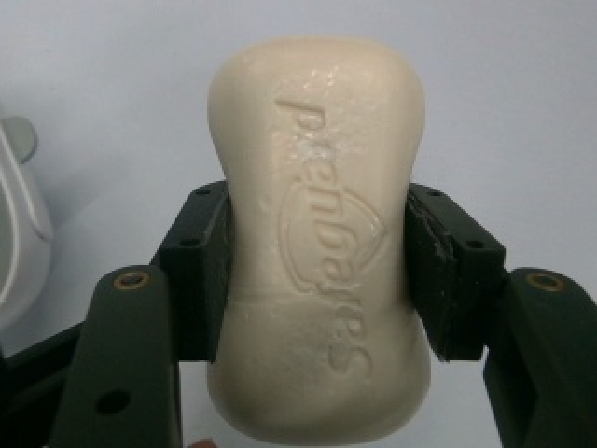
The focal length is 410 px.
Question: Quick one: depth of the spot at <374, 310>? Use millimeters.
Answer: approximately 77 mm

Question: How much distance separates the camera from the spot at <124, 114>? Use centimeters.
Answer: approximately 20.4 cm

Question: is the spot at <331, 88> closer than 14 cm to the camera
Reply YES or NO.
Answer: YES

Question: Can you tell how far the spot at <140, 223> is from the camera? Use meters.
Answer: approximately 0.193 m

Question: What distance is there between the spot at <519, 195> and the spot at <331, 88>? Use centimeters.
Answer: approximately 18.4 cm

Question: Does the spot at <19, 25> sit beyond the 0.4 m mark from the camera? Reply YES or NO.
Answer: NO

